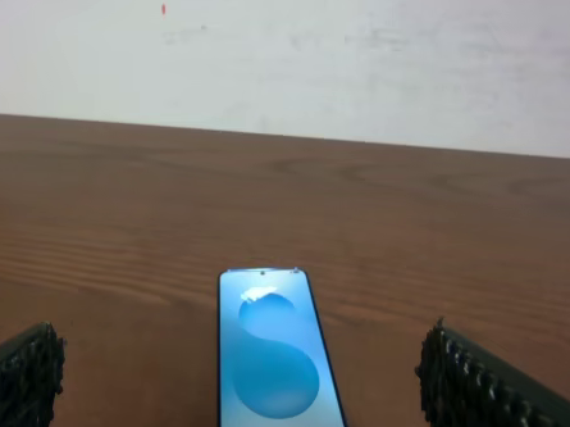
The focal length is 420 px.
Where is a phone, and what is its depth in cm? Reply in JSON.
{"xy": [277, 384], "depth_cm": 26.1}
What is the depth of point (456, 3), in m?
0.500
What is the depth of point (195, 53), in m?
0.572
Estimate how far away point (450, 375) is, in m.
0.083
